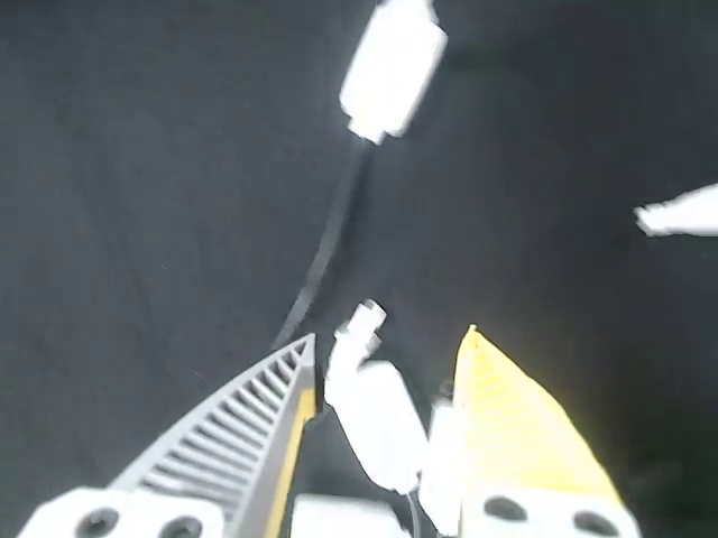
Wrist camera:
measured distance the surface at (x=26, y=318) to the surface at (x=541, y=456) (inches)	10.4
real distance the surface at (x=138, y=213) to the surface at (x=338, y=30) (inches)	5.1
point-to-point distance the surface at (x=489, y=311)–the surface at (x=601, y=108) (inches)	4.1
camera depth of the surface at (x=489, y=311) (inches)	9.4
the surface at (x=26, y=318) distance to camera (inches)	10.3
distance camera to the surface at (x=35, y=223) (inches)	10.2
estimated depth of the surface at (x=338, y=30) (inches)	9.4
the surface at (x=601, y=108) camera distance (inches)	9.0
